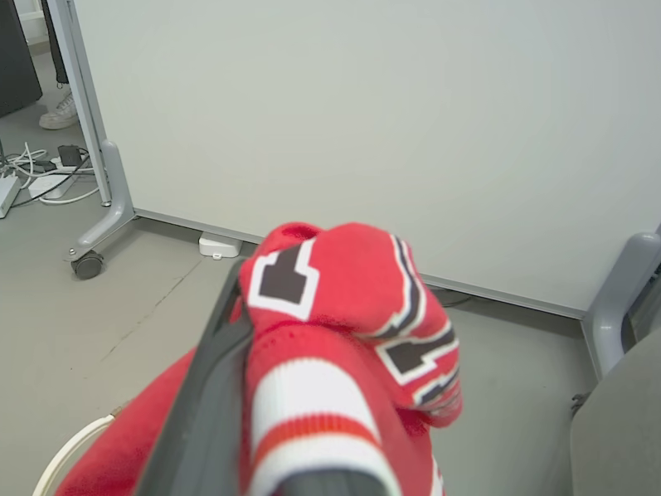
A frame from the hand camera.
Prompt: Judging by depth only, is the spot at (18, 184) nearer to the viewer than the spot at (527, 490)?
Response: No

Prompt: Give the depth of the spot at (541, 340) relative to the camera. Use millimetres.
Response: ~771 mm

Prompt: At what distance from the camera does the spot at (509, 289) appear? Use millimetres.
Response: ~740 mm

